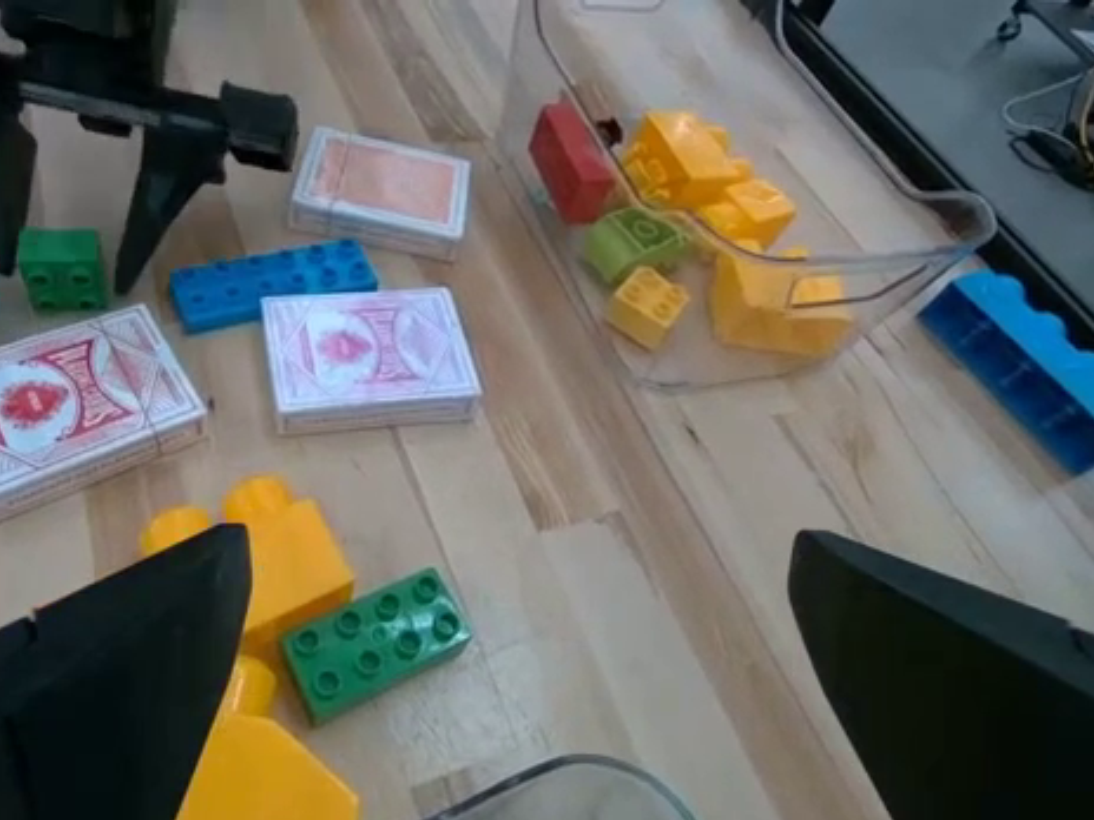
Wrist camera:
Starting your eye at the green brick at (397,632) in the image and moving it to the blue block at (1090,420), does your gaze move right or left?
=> Right
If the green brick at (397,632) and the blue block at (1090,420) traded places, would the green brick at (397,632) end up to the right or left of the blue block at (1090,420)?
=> Right
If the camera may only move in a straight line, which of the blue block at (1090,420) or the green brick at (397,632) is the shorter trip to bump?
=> The green brick
